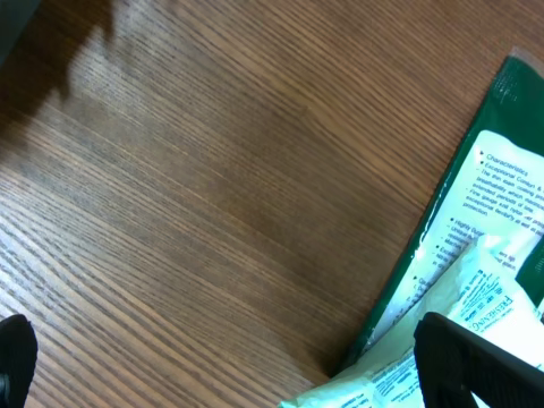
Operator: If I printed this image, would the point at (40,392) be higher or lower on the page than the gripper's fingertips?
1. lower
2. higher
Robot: 1.
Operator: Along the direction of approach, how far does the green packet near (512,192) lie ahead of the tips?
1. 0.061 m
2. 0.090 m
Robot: 2.
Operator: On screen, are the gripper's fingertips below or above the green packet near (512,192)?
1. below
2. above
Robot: 1.
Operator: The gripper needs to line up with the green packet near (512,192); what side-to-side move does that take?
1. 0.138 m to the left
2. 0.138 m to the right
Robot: 2.
